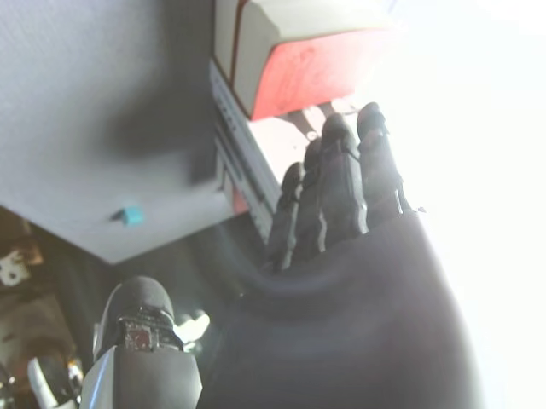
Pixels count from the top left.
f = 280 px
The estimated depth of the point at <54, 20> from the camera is 0.23 meters.
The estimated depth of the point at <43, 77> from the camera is 0.27 meters.
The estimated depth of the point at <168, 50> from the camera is 0.31 meters.
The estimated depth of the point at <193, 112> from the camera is 0.42 meters.
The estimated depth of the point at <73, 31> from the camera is 0.24 meters.
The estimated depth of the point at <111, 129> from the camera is 0.37 meters.
